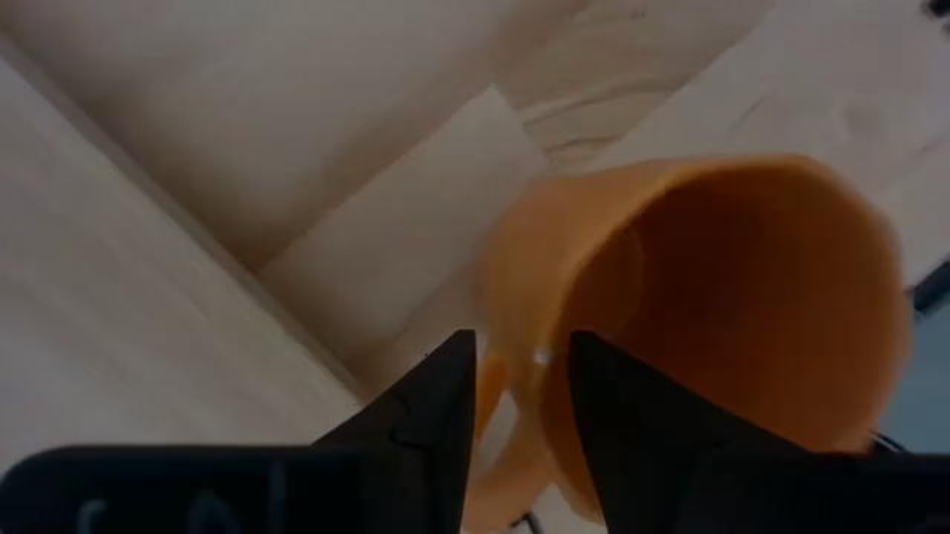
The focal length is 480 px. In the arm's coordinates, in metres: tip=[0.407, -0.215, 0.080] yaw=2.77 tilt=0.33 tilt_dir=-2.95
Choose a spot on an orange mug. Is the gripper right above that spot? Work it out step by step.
Orange mug: at (717, 260)
Where the gripper would land: (444, 282)
Error right in the image ≈ 0.076 m
Error up in the image ≈ 0.015 m
Image right, in the arm's axes = (cos(yaw), sin(yaw)) = (cos(2.77), sin(2.77)) = (-0.932, 0.363)
Image up, in the arm's axes = (-sin(yaw), cos(yaw)) = (-0.363, -0.932)
Move = error right * image right + error up * image up = 0.076 * (-0.932, 0.363) + 0.015 * (-0.363, -0.932) = (-0.076, 0.014) m
Goal = tip + move = (0.407, -0.215) + (-0.076, 0.014) = (0.331, -0.201) m
Distance to move = sqrt((-0.076)^2 + 0.014^2) = 0.077 m
Lined up (within 0.02 m)? 0.077 >= 0.02, so no
